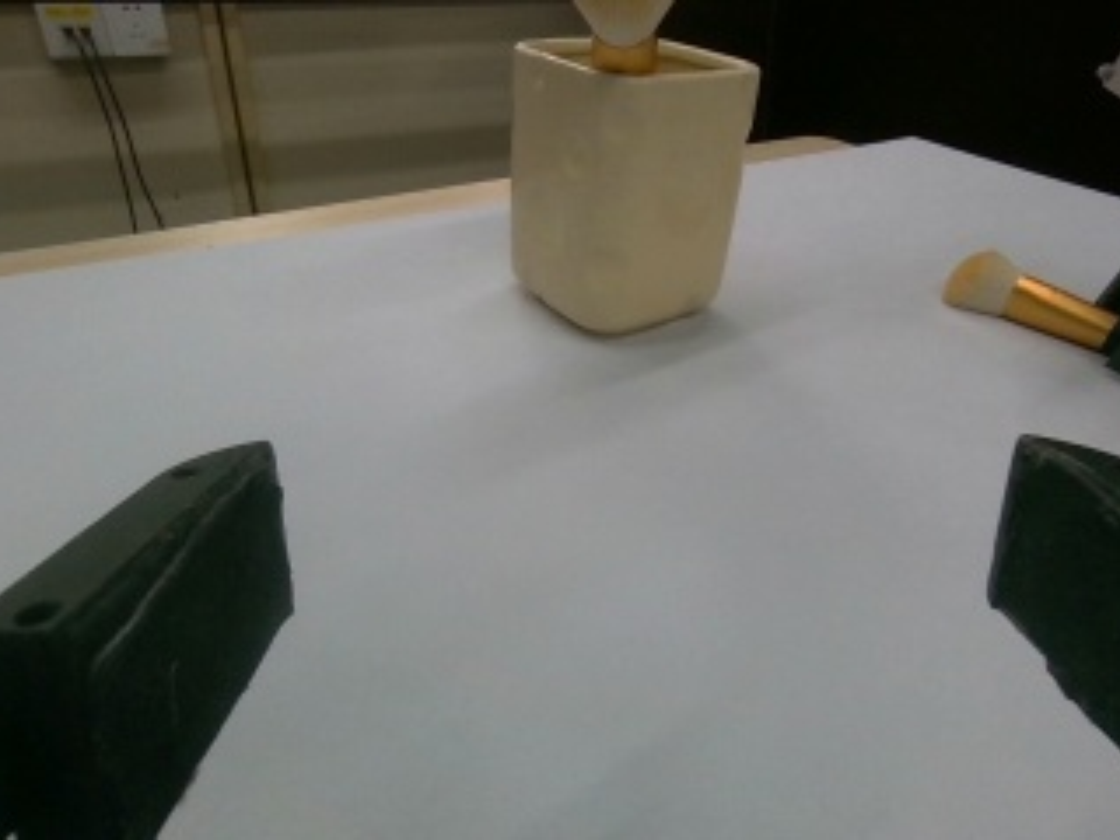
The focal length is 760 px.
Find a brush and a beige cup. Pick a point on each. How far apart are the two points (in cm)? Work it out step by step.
Brush: at (628, 43), depth ≈ 25.8 cm
Beige cup: at (628, 141), depth ≈ 28.0 cm
Offset in the image plane ≈ 2.5 cm
Depth offset = 28.0 - 25.8 = 2.2 cm
Straight-line distance = √(offset in the image plane² + depth offset²) = √(2.5² + 2.2²) = 3.3 cm
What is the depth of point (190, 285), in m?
0.36
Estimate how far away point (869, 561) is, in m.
0.23
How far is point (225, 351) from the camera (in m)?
0.31
